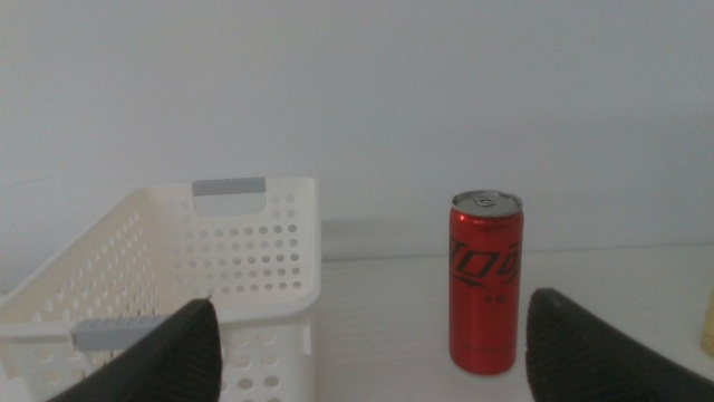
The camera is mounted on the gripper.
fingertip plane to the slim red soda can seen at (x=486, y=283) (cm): 24.6
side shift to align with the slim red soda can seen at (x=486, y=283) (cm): right: 9.8
